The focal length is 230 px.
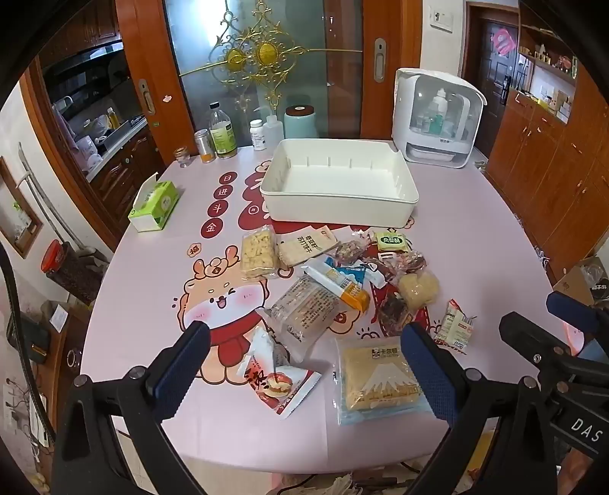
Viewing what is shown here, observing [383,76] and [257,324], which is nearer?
[257,324]

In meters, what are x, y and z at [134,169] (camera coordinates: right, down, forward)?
(-1.245, -0.653, 1.307)

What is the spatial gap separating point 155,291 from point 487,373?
25.86 inches

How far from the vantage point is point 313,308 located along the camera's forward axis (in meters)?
0.335

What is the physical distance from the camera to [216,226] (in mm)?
516

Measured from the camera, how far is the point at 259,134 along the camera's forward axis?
666 mm

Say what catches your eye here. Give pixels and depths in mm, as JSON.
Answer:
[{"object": "empty white bin", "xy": [339, 183], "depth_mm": 581}]

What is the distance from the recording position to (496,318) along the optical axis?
12.96 inches

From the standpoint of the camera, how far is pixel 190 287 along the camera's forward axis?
1.378 ft

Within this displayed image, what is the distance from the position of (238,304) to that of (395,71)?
812 millimetres

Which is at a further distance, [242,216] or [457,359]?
[242,216]

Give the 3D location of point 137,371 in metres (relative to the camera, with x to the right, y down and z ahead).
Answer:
(-0.062, 0.042, 0.064)

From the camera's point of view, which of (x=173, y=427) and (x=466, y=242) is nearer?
(x=173, y=427)

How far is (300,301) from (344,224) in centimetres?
21.8

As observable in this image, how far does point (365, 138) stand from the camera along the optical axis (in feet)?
2.509

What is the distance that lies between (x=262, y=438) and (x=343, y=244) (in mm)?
357

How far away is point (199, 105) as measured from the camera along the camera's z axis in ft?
2.073

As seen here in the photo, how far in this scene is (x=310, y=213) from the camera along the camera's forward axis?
46.9 centimetres
